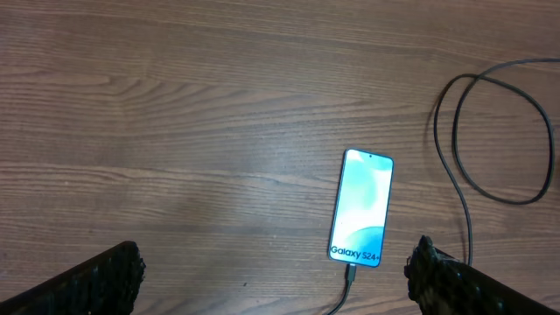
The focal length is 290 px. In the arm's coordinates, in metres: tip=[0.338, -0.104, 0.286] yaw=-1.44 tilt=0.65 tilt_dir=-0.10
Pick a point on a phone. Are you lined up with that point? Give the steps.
Phone: pixel (360, 207)
Where the gripper would land, going straight down: (241, 219)
Gap right in the image: about 0.167 m
Gap up in the image: about 0.016 m
Image right, in the arm's axes = (cos(yaw), sin(yaw)) = (cos(-1.44), sin(-1.44)) = (0.130, -0.991)
Image up, in the arm's axes = (-sin(yaw), cos(yaw)) = (0.991, 0.130)
Move = gap right * image right + gap up * image up = 0.167 * (0.130, -0.991) + 0.016 * (0.991, 0.130) = (0.038, -0.163) m
Target = tip + move = (0.338, -0.104) + (0.038, -0.163) = (0.376, -0.267) m
Length of the move = sqrt(0.038^2 + (-0.163)^2) = 0.167 m
Lined up (within 0.02 m)? 0.167 >= 0.02, so no
